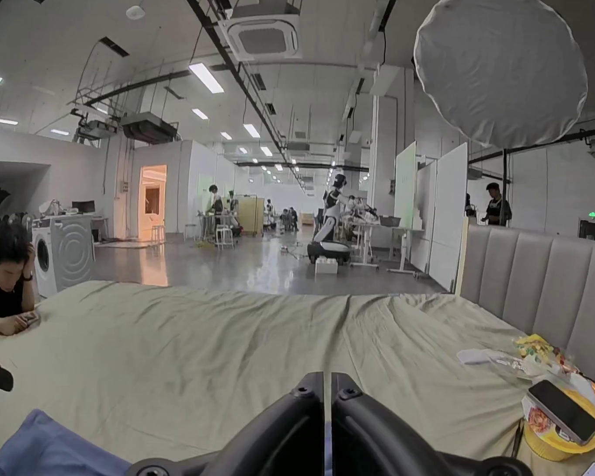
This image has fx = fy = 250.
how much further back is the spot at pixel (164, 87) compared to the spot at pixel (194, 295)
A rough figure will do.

4.9 m

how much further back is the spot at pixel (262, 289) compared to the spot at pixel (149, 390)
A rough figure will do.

2.5 m

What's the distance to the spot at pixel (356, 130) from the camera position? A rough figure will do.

7.0 m

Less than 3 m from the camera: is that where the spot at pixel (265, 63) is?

No

